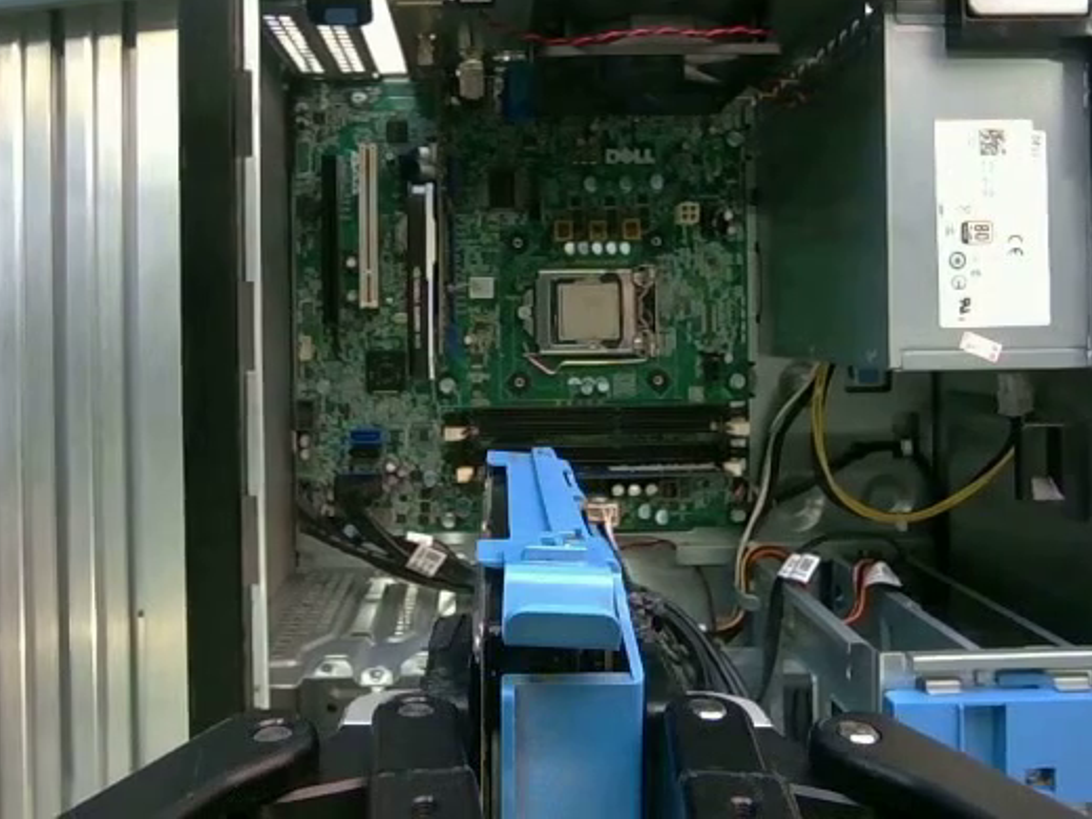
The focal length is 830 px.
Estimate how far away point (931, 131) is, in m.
0.310
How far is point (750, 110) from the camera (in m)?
0.452
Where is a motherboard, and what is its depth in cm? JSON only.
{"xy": [521, 282], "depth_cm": 44.5}
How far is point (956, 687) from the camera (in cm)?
30.3
